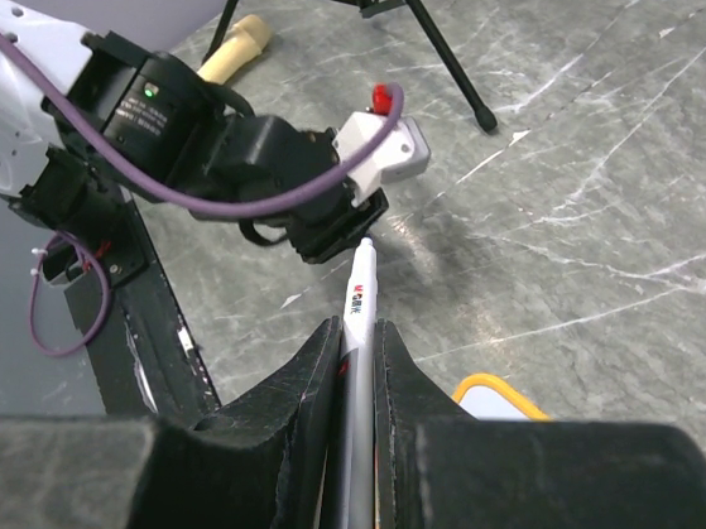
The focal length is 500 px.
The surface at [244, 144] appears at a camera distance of 30 cm.
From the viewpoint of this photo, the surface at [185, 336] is 56 cm away.
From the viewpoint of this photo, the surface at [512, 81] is 56 cm away.
